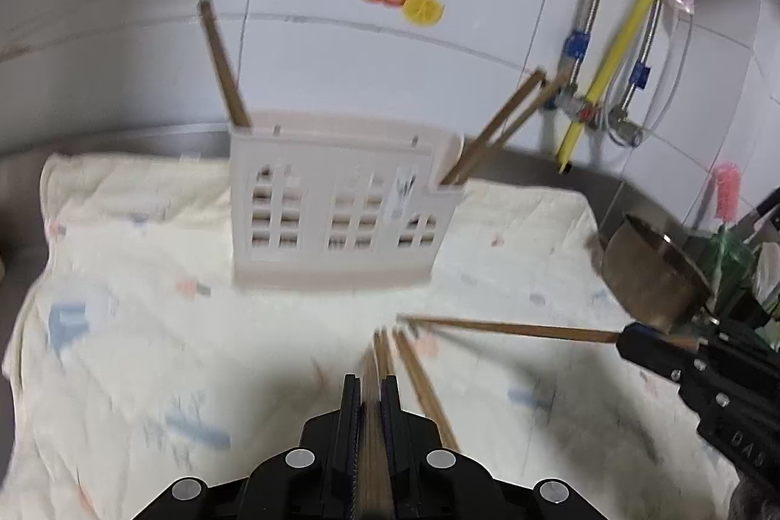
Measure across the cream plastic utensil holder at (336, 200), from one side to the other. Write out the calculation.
Actual size ~ 15.0 cm
Opposite edges: (344, 288), (347, 117)
Apparent size = sqrt((347 - 344)**2 + (288 - 117)**2) = 171 px
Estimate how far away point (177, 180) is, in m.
0.297
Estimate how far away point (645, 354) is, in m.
0.147
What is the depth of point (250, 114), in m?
0.255
